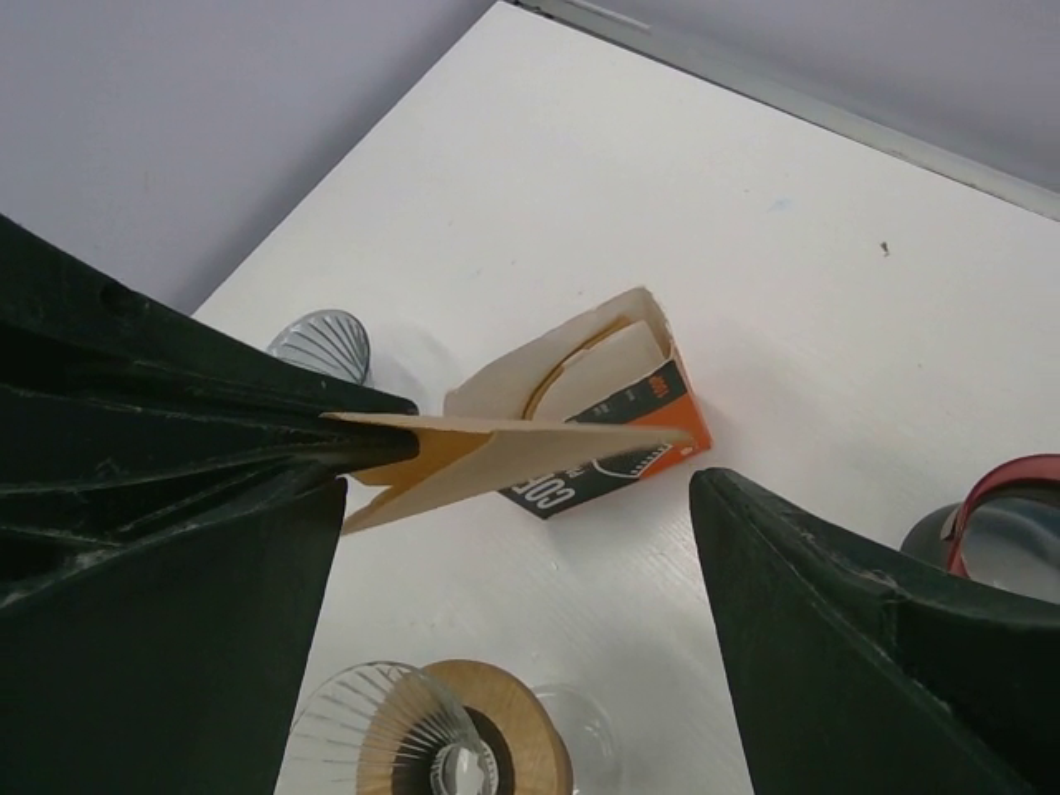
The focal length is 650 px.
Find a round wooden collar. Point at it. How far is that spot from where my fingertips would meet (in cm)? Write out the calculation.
Where the fingertips would meet: at (514, 474), depth ≈ 14.9 cm
Round wooden collar: at (509, 716), depth ≈ 28.7 cm
Forward = object depth − fingertip depth = 28.7 − 14.9 = 13.8 cm
Right of the fingertips ≈ -0.5 cm
Down from the fingertips ≈ 12.5 cm
Total distance = √(forward² + right² + down²) = √(13.8² + (-0.5)² + 12.5²) = 18.6 cm
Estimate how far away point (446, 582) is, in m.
0.481
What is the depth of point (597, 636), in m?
0.427
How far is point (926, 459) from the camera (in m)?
0.397
